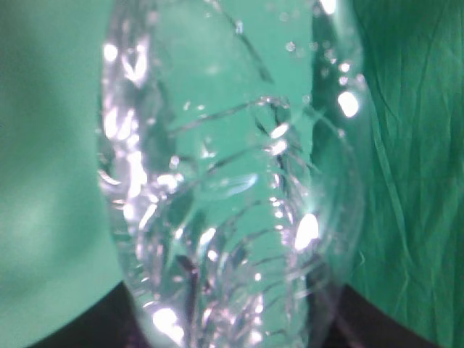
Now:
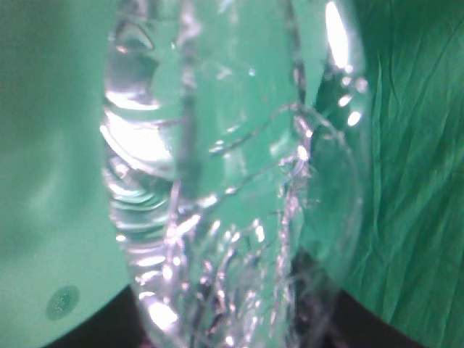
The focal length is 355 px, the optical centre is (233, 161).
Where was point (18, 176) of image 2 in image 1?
out of view
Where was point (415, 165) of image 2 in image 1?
[431, 177]
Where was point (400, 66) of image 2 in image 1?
[388, 82]
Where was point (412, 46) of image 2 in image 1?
[394, 61]
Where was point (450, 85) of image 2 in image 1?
[444, 89]
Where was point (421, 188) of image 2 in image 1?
[444, 200]
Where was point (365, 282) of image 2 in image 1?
[412, 316]
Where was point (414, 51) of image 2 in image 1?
[398, 66]
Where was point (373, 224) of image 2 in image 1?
[404, 249]
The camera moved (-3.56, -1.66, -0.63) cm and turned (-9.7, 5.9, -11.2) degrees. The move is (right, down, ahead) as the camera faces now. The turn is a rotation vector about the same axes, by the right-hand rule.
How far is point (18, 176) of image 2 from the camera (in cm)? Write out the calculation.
Same point in image 1: out of view, so can't triangulate
Depth ≈ 13.5 cm
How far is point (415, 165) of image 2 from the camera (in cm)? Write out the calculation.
Same point in image 1: (431, 177)
Lens distortion: small
Corrected for the turn = (431, 177) rotated by (9.7, -5.9, 11.2) degrees = (385, 151)
Disparity in x = 385 - 415 = -30 px
Pixels from centre = 385 - 233 = 152 px
Depth = (focal length · move right - pixels from centre · move ahead) / disparity = (355 · (-3.56) - 152 · (-0.63)) / (-30) = (-1263.8 - (-95.76)) / (-30) = -1168.04 / (-30) = 38.9 cm
